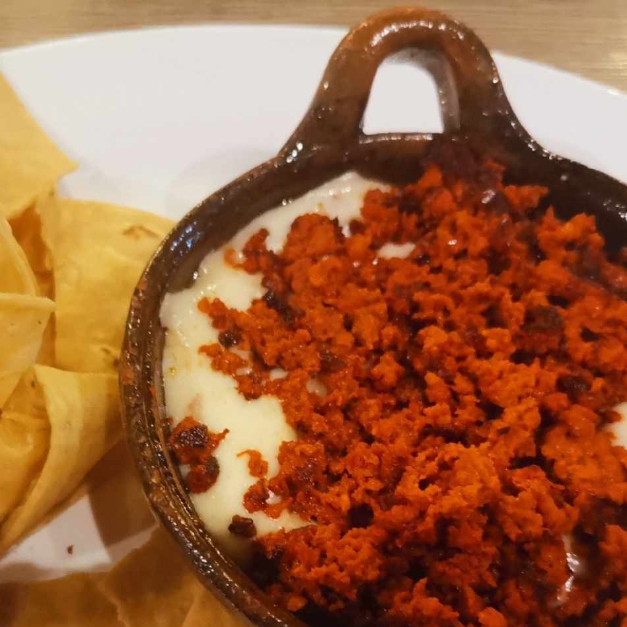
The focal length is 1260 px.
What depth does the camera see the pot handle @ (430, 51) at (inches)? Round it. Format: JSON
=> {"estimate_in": 12}
